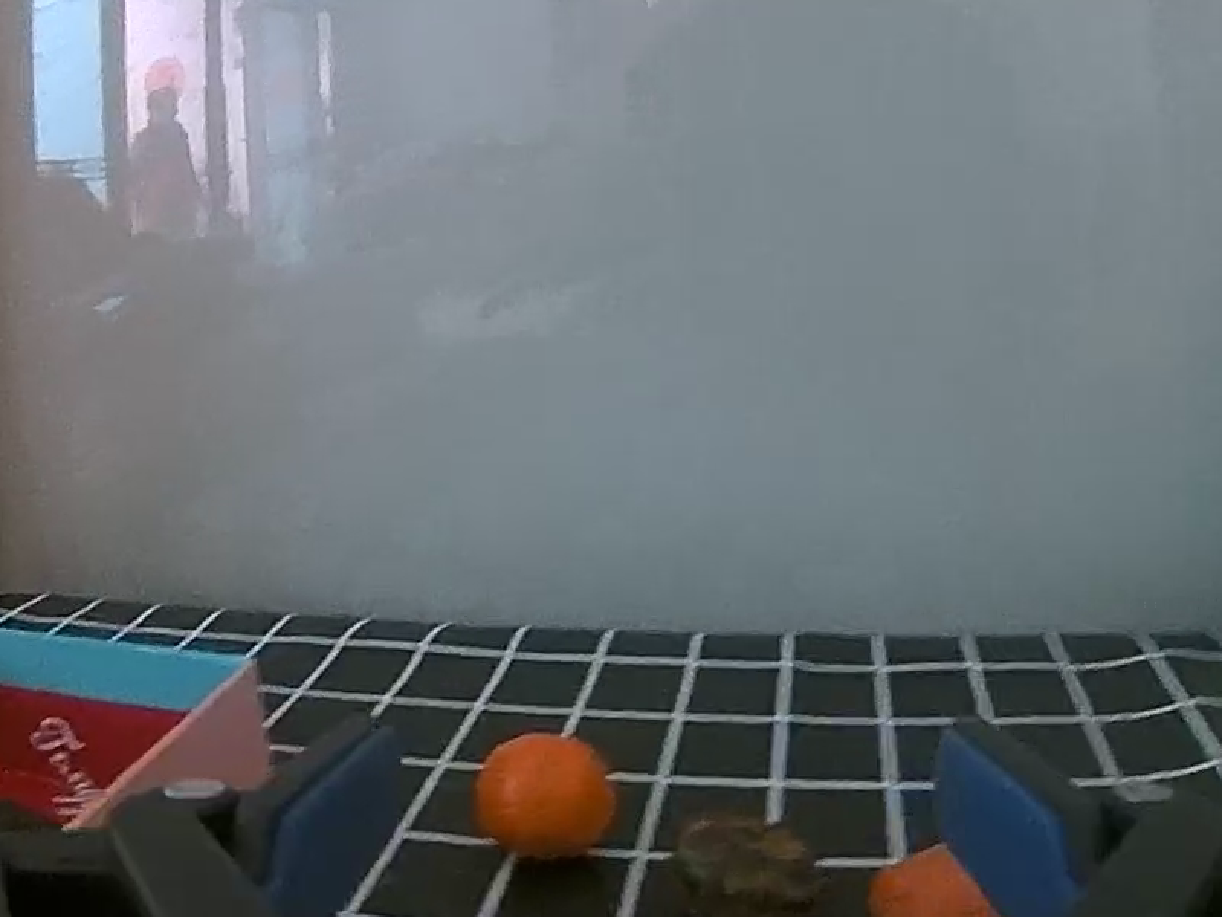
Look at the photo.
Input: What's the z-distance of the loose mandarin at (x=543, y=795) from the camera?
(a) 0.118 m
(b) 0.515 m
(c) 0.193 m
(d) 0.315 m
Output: (d)
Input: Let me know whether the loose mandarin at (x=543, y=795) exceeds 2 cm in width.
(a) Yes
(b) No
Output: (a)
